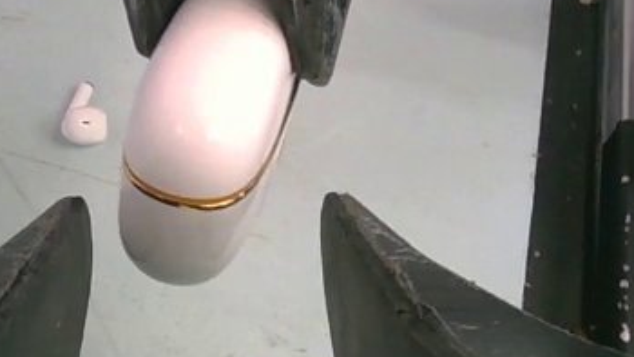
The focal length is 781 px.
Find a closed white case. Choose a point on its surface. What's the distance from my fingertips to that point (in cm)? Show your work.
Where the fingertips would meet: at (197, 210), depth ≈ 14.9 cm
Closed white case: at (207, 98), depth ≈ 11.8 cm
Ahead = object depth - fingertip depth = 11.8 - 14.9 = -3.1 cm
Right of the fingertips ≈ 0.2 cm
Down from the fingertips ≈ -2.1 cm
Straight-line distance = √(ahead² + right² + down²) = √((-3.1)² + 0.2² + (-2.1)²) = 3.7 cm
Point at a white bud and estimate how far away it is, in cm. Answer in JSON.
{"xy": [82, 116], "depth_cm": 31.6}
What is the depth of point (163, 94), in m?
0.120
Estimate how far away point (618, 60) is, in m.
0.350
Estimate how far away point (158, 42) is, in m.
0.128
